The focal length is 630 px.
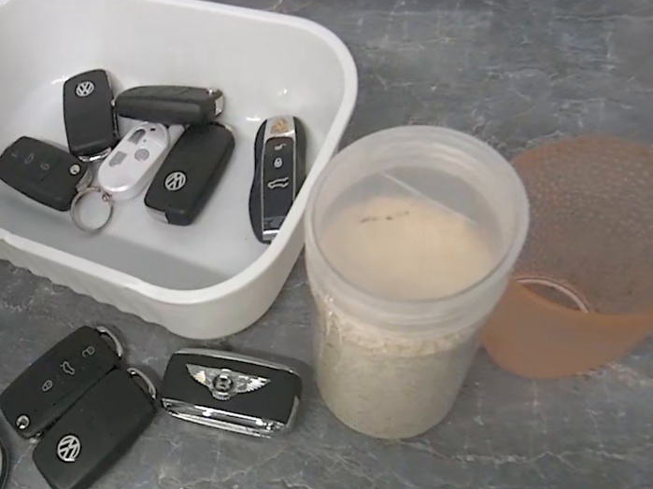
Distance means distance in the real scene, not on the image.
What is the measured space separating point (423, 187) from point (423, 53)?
0.696ft

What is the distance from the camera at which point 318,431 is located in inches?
11.83

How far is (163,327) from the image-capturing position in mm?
331

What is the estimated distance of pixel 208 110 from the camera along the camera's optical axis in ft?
1.241

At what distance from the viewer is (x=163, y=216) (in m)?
0.354

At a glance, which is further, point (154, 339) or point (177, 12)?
point (177, 12)

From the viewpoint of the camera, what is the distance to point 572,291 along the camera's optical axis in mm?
330

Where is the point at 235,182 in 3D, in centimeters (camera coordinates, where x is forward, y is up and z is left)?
(37.5, 3.3, 5.5)

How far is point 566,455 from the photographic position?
296 mm

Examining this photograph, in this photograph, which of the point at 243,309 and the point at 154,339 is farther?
the point at 154,339

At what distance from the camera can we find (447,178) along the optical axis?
0.228 metres

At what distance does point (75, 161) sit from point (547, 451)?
0.288 meters

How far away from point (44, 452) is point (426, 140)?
0.698 feet

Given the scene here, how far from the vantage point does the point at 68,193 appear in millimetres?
359

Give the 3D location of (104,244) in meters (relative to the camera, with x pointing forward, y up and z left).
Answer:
(0.358, 0.001, 0.132)

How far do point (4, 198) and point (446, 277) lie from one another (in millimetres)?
297

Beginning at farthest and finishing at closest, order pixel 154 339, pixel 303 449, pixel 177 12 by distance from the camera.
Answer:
1. pixel 177 12
2. pixel 154 339
3. pixel 303 449

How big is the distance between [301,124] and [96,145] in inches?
4.91

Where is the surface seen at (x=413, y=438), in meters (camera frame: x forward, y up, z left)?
(0.299, -0.083, -0.036)

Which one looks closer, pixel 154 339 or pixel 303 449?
pixel 303 449

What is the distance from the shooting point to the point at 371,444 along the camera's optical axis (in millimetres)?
297

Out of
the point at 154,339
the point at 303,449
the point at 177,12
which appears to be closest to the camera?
the point at 303,449

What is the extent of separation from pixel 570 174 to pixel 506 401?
93 millimetres
